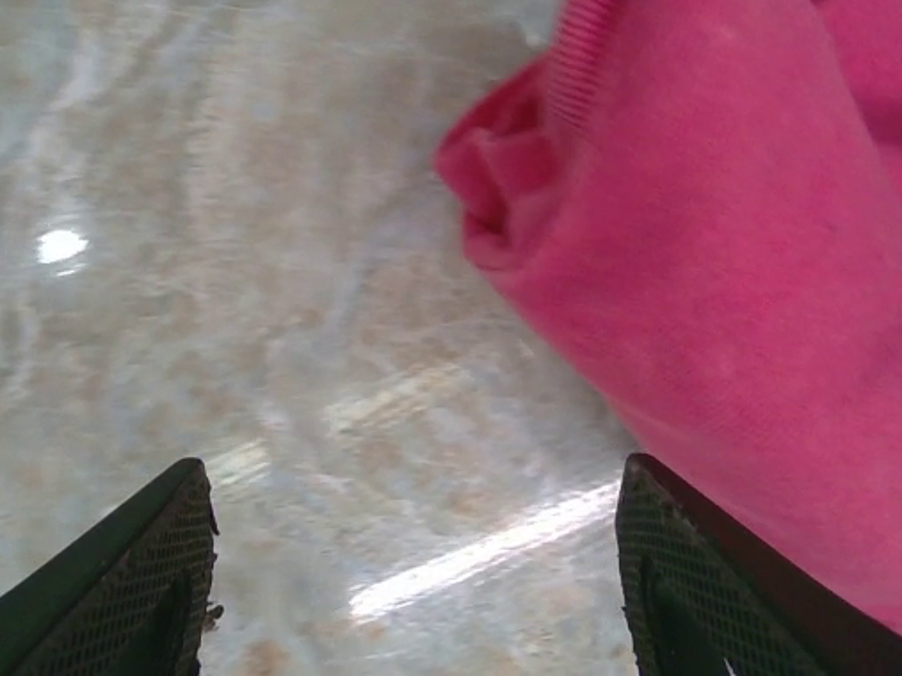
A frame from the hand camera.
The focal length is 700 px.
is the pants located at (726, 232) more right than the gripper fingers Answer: Yes.
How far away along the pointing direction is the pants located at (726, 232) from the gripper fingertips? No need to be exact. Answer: Around 0.03 metres to go.
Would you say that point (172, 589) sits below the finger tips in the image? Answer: Yes.
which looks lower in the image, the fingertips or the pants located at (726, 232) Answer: In the image, the fingertips appear lower than the pants located at (726, 232).
